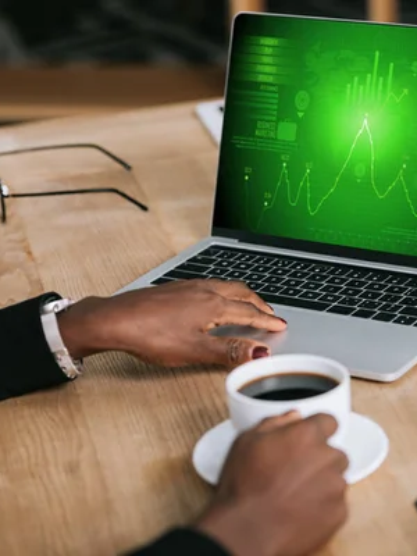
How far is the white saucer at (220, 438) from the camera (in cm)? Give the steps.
Endpoints: (192, 451), (388, 448)
Physical span ≈ 15.9 cm
Span in the image = √((388 − 192)² + (451 − 448)²) = 196 px
Focal length ≈ 1260 px
Distance from the camera = focal length × physical span ÷ span in the image = 1260 × 15.9 ÷ 196 = 102.2 cm
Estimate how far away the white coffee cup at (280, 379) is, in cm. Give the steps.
Endpoints: (225, 390), (350, 401)
Physical span ≈ 9.9 cm
Span in the image = √((350 − 225)² + (401 − 390)²) = 125 px
Distance from the camera = focal length × physical span ÷ span in the image = 1260 × 9.9 ÷ 125 = 99.8 cm
